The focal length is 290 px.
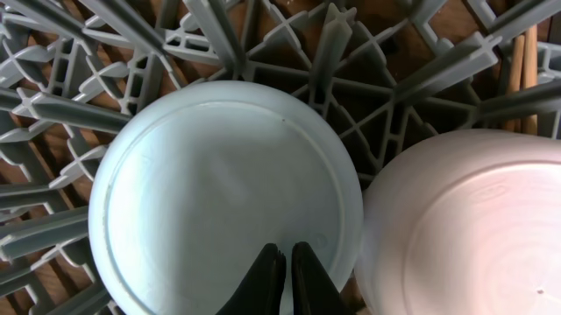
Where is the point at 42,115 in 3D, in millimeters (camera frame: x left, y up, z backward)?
(89, 16, -105)

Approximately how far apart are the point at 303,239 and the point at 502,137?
8.4cm

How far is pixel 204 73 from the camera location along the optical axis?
0.187m

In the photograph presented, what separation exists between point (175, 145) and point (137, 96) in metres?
0.098

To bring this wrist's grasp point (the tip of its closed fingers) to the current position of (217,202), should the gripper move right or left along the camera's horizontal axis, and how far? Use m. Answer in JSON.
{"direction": "left", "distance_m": 0.024}

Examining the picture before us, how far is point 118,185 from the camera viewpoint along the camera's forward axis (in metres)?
0.108

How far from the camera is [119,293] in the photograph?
0.107m

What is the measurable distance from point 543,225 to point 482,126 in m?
0.097

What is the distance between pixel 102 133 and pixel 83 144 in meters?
0.013

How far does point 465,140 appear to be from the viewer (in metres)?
0.110

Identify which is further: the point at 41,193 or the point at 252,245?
the point at 41,193

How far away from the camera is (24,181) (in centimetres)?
19.4

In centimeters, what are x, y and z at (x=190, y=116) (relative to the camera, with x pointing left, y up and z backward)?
(3.4, 1.5, -10.6)

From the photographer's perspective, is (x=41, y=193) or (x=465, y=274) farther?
(x=41, y=193)

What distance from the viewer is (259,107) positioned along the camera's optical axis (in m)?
0.105

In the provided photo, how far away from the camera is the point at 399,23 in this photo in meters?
0.177

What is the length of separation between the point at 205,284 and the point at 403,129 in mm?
139

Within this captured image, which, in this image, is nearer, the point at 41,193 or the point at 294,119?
the point at 294,119

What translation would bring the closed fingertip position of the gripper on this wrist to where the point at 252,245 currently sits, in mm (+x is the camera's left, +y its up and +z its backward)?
(11, 1, -12)

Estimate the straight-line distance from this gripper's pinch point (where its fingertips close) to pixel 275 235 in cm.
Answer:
1.2

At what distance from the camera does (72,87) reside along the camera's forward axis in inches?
7.13

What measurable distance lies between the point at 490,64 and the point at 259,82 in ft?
0.402

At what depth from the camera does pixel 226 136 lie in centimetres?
10.7

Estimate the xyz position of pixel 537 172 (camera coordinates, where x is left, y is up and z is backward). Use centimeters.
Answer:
(-8.6, -0.5, -9.5)

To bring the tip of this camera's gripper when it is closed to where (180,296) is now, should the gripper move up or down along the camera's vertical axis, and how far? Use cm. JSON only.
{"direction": "down", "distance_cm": 1.9}
